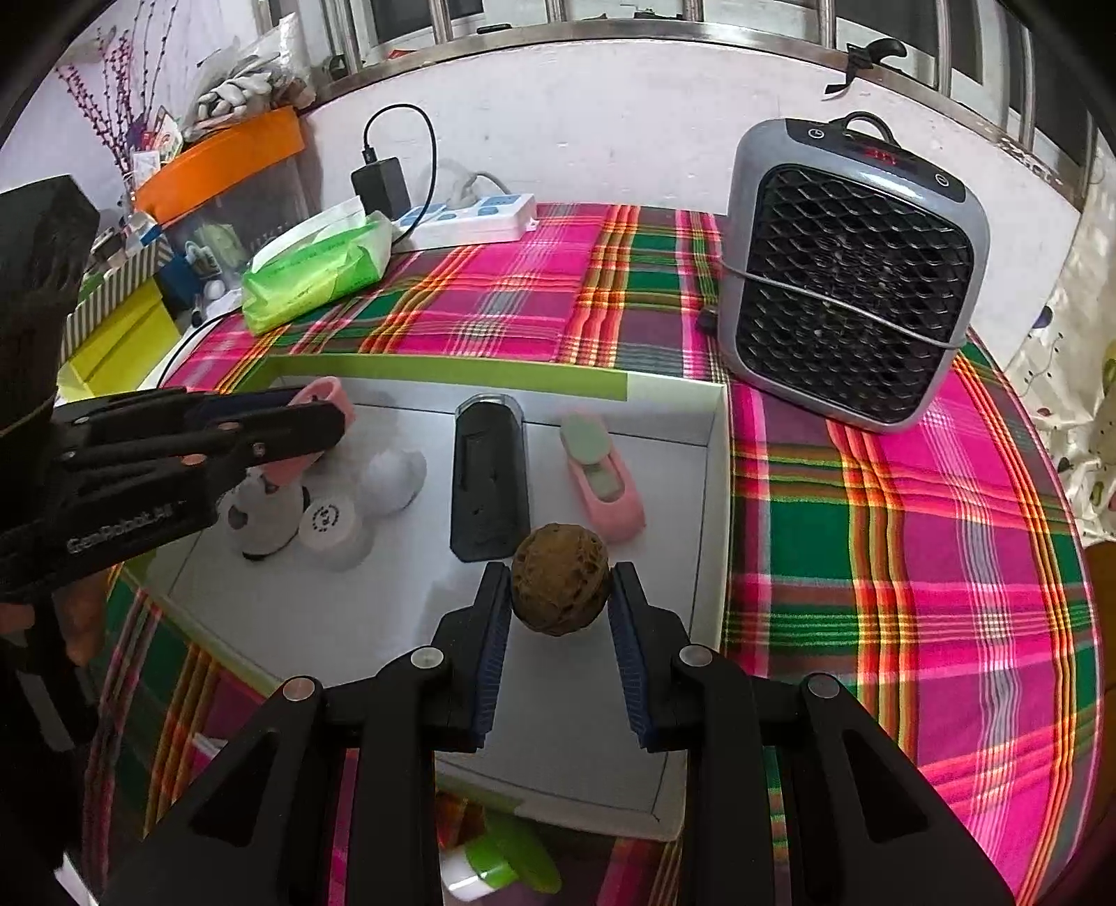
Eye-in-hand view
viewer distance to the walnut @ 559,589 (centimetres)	10
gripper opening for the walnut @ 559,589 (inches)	1
